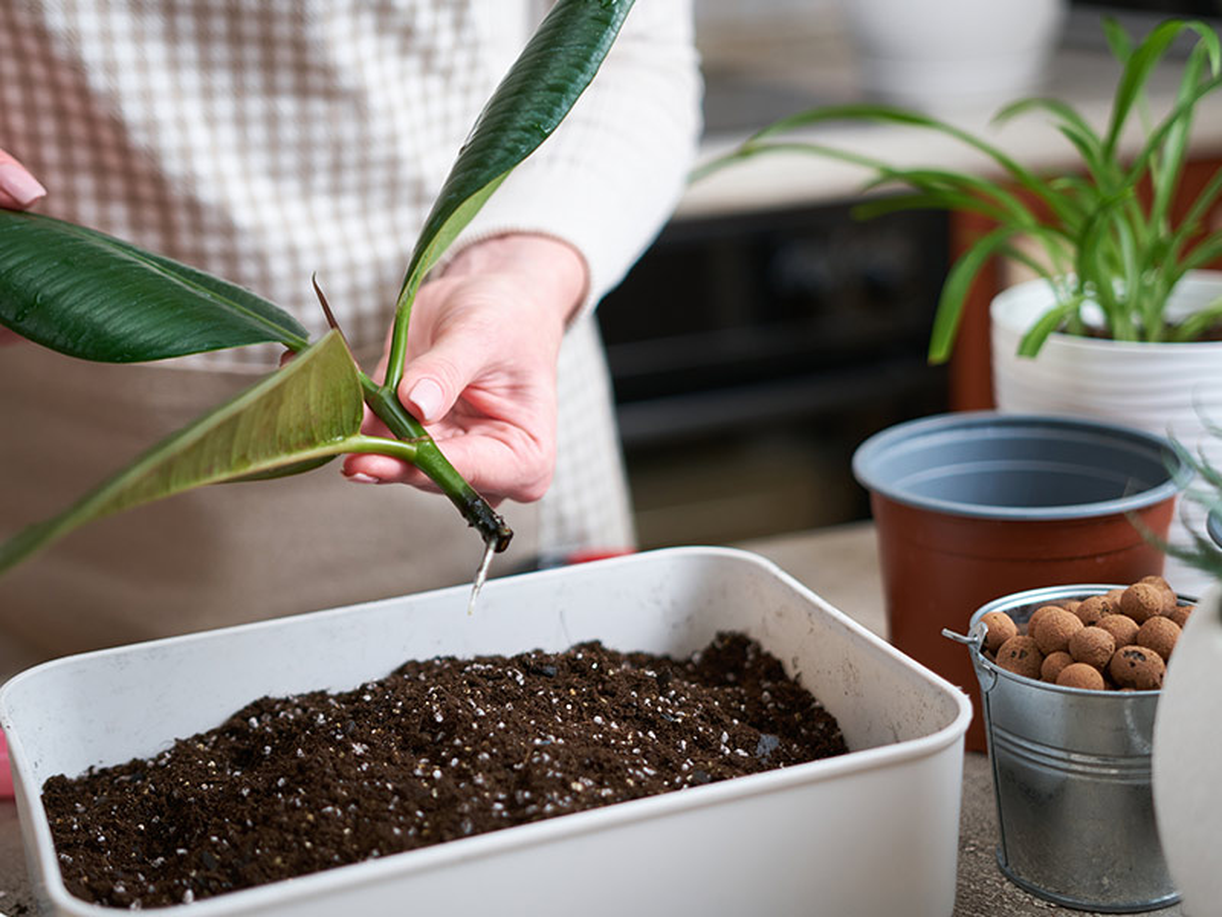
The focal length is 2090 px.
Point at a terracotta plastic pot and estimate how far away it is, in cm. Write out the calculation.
Pixel: (1005, 518)
Edge pixels: (880, 561), (1176, 460)
Size in the image = √((1176 - 880)² + (561 - 460)²) = 313 px
True size ≈ 12.3 cm
Depth = focal length × true size / size in the image = 2090 × 12.3 / 313 = 82.1 cm
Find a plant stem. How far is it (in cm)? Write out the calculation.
Pixel: (437, 465)
Edge pixels: (361, 373), (507, 546)
Size in the image = √((507 - 361)² + (546 - 373)²) = 226 px
True size ≈ 7.6 cm
Depth = focal length × true size / size in the image = 2090 × 7.6 / 226 = 70.3 cm
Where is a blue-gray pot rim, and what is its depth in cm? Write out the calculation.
Pixel: (1018, 421)
Edge pixels: (853, 457), (1186, 469)
Size in the image = √((1186 - 853)² + (469 - 457)²) = 333 px
True size ≈ 13.6 cm
Depth = focal length × true size / size in the image = 2090 × 13.6 / 333 = 85.4 cm
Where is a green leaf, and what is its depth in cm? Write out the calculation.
Pixel: (924, 124)
Edge pixels: (766, 127), (1062, 200)
Size in the image = √((1062 - 766)² + (200 - 127)²) = 305 px
True size ≈ 13.7 cm
Depth = focal length × true size / size in the image = 2090 × 13.7 / 305 = 93.9 cm
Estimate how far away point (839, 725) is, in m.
0.728
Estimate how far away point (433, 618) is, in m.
0.773
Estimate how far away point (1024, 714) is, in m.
0.690
